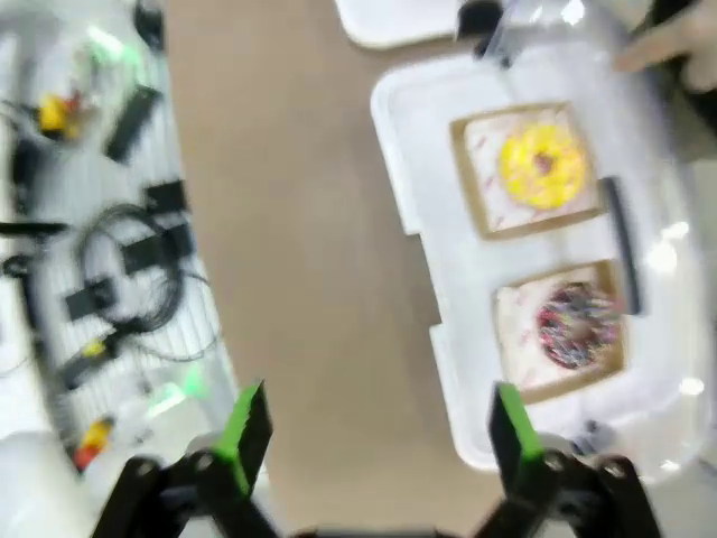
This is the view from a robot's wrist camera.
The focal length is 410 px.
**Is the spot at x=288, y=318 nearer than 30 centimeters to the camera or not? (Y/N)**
N

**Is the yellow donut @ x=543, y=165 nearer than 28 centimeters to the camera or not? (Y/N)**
N

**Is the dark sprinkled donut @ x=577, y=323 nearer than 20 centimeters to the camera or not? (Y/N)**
N

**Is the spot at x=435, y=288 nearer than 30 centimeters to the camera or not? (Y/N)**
N

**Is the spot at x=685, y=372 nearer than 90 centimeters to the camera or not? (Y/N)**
Y

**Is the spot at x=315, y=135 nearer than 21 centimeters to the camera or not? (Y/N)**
N

